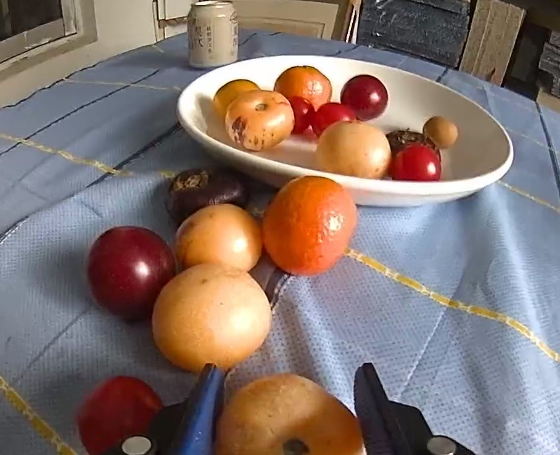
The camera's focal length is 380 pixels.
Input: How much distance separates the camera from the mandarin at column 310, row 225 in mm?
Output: 159mm or so.
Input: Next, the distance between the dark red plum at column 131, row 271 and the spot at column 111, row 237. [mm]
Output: It comes to 20mm.
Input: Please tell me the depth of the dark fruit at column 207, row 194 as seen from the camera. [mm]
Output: That's 203mm.
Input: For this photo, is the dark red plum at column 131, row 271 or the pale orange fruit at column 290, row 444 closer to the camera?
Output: I'd say the pale orange fruit.
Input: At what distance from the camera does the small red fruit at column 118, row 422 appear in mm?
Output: The small red fruit at column 118, row 422 sits about 101mm away.
